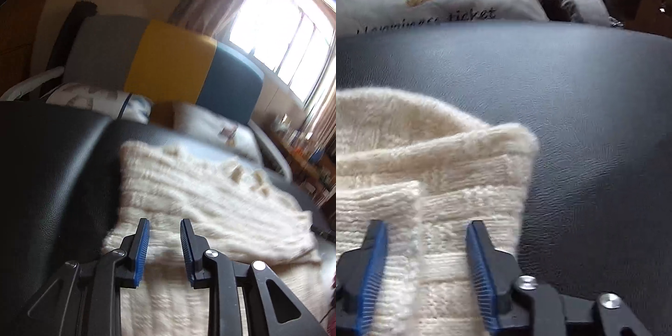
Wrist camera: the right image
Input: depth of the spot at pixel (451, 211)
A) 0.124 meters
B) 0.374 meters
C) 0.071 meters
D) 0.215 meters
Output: A
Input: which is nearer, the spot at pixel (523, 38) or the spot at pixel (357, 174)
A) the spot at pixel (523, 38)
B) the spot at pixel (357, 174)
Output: B
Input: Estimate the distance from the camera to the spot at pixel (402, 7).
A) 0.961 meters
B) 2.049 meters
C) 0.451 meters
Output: C
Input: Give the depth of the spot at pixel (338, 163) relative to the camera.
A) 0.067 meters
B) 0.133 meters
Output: B
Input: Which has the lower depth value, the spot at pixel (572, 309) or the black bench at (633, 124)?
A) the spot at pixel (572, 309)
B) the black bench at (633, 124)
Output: A
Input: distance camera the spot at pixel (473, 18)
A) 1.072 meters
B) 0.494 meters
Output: B
